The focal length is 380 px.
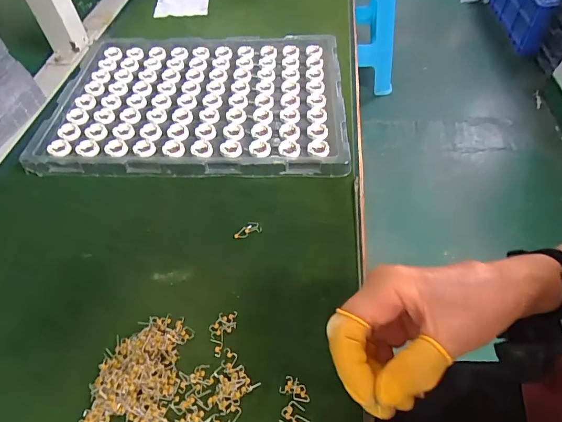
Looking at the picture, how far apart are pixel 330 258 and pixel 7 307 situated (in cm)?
27.1

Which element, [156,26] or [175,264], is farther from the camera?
[156,26]

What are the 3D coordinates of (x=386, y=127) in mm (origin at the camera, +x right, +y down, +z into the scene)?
(418, -330, 1499)

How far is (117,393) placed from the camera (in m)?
0.254

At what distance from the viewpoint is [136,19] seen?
2.024 ft

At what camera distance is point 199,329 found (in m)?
0.293

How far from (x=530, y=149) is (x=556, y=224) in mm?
292

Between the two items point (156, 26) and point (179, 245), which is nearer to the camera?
point (179, 245)

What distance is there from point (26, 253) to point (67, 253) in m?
0.038

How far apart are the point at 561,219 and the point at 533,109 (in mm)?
452

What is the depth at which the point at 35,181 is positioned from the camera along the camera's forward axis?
1.301ft

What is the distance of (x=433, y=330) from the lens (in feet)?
0.687

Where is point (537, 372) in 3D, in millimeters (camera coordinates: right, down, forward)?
(183, 115, 269)

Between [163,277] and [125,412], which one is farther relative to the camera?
[163,277]

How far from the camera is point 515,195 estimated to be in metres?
1.467

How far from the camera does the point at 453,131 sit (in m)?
1.457

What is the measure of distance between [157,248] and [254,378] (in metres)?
0.145

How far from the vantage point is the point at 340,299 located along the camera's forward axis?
302 mm

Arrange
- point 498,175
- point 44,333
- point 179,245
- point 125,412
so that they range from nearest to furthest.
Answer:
point 125,412, point 44,333, point 179,245, point 498,175

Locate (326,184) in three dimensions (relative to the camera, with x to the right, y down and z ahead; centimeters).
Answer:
(4.6, -2.7, 38.7)

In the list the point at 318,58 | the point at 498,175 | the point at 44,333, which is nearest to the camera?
the point at 44,333

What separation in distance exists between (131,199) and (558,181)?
1.459 meters

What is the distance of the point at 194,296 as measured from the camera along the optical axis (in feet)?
1.023
